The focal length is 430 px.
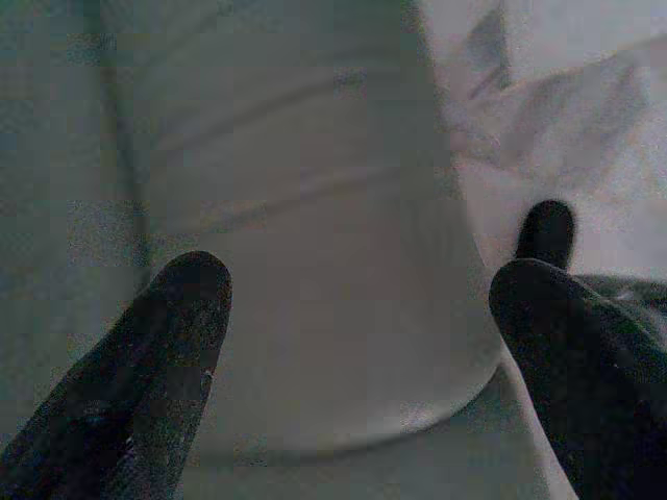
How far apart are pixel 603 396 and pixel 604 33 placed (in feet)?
2.221

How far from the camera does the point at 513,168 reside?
2.029ft

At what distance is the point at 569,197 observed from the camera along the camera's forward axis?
0.600 m

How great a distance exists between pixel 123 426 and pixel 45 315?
400 millimetres

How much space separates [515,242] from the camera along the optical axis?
0.626m

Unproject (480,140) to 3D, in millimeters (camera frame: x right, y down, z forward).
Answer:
(217, -165, 629)

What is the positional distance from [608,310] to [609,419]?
1.8cm

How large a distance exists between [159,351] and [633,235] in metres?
0.680

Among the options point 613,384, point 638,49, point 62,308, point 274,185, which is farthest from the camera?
point 638,49

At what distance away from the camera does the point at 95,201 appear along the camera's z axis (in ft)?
1.255

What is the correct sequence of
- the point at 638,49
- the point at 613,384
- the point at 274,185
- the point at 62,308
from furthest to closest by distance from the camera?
the point at 638,49
the point at 62,308
the point at 274,185
the point at 613,384

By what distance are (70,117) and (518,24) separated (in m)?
0.582

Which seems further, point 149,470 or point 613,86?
point 613,86

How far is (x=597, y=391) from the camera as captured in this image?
67mm

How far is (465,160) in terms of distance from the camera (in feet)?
2.094

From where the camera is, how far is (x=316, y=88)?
28.6cm

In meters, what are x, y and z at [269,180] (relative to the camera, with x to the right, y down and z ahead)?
(-0.046, -0.049, 0.294)

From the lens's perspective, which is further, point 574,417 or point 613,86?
point 613,86

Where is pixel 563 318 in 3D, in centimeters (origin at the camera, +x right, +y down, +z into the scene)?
(4.1, 1.2, 7.6)

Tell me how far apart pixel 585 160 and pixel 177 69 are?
543 millimetres

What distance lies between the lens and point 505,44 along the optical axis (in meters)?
0.606

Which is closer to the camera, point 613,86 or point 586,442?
point 586,442

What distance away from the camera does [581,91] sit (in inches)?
22.97
